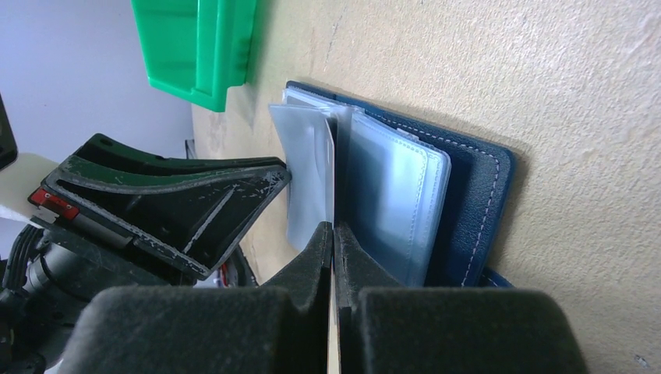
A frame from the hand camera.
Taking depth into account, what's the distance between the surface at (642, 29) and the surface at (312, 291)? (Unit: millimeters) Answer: approximately 91 mm
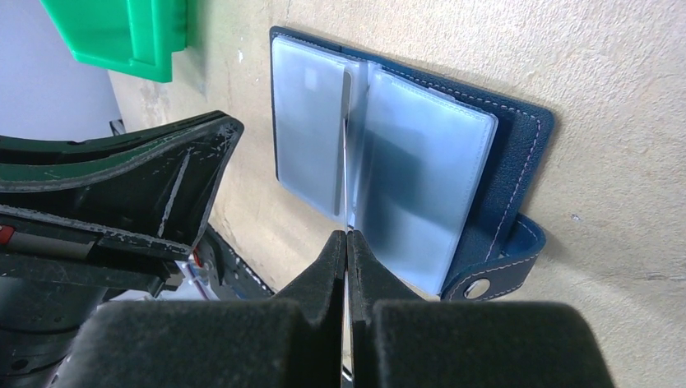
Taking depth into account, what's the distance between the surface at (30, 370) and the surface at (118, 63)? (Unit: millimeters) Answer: approximately 214 mm
